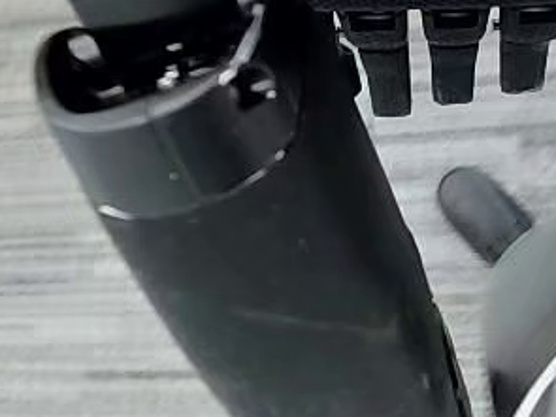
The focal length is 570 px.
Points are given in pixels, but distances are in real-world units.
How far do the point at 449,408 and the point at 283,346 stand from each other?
36 mm

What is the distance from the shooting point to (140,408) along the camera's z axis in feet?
2.388

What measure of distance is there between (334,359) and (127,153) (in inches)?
1.44

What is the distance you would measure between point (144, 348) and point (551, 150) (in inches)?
19.97

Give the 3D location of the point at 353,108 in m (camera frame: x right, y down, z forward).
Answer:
(0.009, -0.012, 0.067)

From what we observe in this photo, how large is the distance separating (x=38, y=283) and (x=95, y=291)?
7.6 cm

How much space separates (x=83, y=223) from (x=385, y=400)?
0.699m

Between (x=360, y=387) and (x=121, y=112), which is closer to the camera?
(x=121, y=112)

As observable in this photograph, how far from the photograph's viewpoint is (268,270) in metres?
0.064

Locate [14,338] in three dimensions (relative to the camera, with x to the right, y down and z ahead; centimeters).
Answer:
(-30.9, 15.2, 79.0)

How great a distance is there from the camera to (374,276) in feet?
0.236

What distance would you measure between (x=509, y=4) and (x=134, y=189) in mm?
53

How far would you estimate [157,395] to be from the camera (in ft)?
2.358

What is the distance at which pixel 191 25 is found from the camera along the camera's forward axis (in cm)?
5.8

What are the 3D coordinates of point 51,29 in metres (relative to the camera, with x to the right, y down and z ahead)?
(-0.261, -0.214, 0.726)

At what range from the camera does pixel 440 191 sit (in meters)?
0.574

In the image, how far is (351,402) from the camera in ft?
0.258

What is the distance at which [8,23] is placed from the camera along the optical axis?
749 millimetres

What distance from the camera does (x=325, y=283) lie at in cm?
6.8
